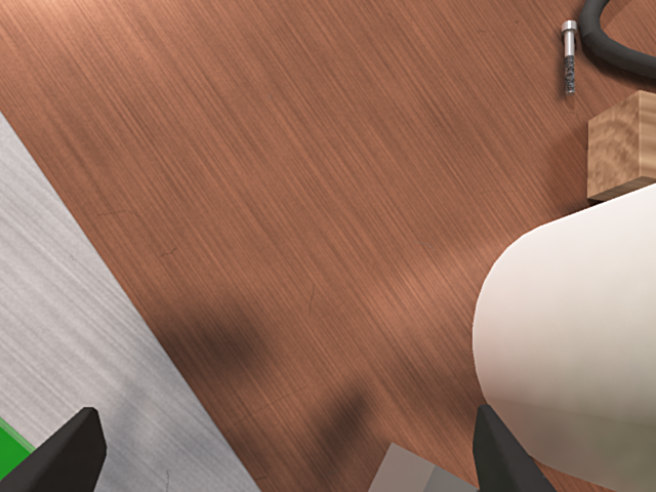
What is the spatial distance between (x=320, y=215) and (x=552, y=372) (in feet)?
0.232

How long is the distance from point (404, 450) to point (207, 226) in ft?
0.244

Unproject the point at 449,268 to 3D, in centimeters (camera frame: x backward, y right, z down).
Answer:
(-16.1, 3.4, 0.6)

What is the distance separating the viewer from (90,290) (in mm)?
143

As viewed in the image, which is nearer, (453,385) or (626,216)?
(626,216)

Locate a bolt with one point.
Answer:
(569, 55)

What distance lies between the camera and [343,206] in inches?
6.22

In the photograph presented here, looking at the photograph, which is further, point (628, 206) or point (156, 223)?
point (156, 223)

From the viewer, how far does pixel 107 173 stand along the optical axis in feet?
0.484

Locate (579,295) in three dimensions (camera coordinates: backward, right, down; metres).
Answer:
(-0.114, 0.051, 0.010)

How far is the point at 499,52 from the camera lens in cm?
17.6

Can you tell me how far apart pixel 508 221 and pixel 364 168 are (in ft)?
0.150

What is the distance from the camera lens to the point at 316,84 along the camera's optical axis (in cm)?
16.3

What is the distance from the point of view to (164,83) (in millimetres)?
154

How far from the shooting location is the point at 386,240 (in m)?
0.159

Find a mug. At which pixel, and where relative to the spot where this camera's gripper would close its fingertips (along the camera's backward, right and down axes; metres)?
(655,333), offset (0.020, 0.061, -0.021)

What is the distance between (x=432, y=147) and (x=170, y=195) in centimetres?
7.4

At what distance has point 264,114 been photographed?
158 mm
